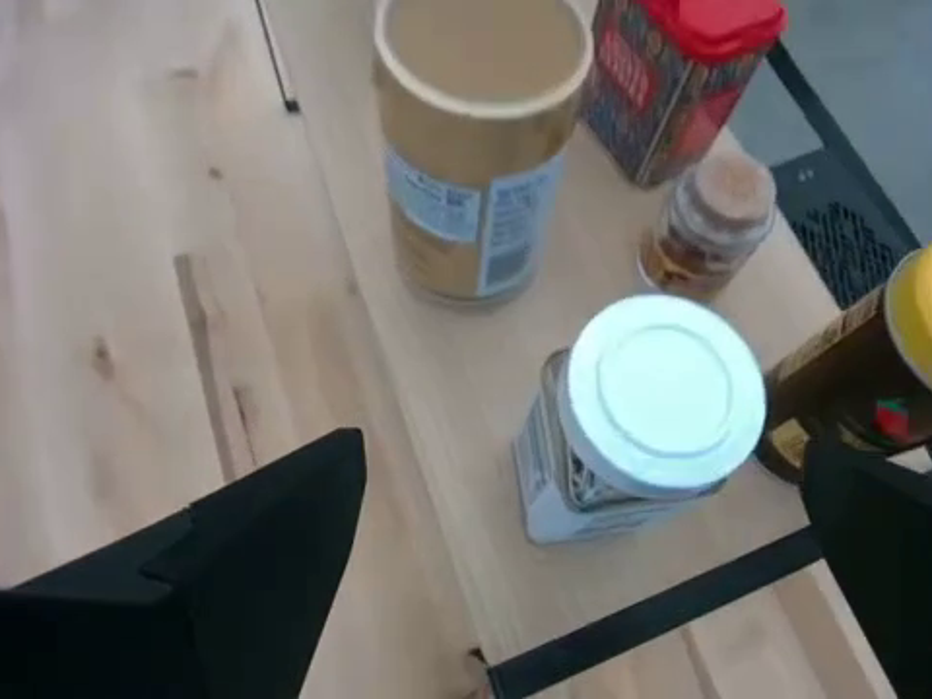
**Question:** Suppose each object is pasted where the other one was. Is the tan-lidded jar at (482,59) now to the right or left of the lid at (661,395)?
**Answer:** right

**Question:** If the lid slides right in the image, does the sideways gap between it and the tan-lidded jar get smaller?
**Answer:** no

